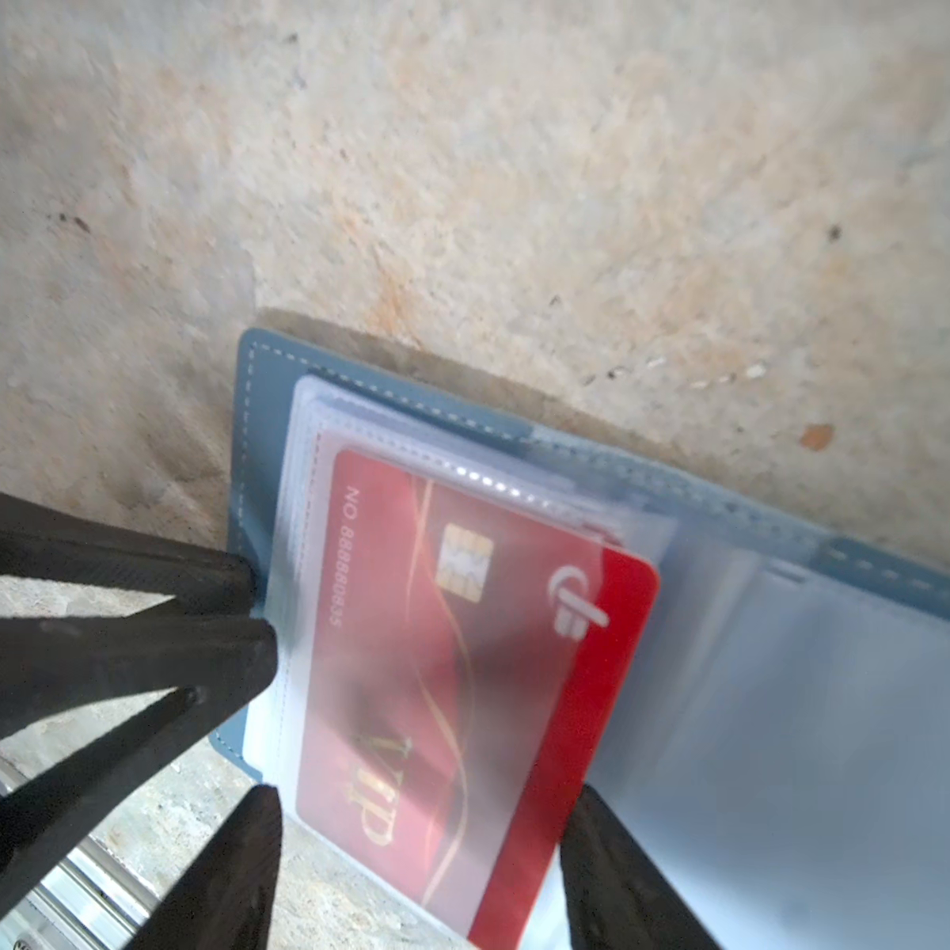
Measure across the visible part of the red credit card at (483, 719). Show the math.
Actual size ≈ 5.4 cm
Edges: (312, 652), (590, 761)
Size in the image = √((590 - 312)² + (761 - 652)²) = 299 px
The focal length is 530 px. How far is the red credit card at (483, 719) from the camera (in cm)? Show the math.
Distance = focal length · actual size / size in the image = 530 · 5.4 / 299 = 9.6 cm
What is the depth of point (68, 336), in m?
0.126
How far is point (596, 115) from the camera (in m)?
0.075
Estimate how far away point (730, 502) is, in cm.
8.0
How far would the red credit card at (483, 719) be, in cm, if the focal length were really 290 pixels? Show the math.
Distance = focal length · actual size / size in the image = 290 · 5.4 / 299 = 5.2 cm
